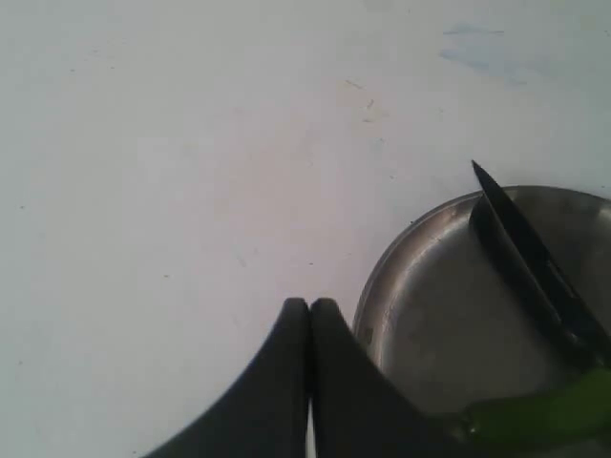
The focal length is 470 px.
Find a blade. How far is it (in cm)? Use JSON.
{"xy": [512, 243], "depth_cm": 30.3}
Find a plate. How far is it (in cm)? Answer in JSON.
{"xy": [442, 326], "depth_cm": 27.5}
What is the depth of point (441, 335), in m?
0.27
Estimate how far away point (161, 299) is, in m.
0.28
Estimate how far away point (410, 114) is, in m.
0.37
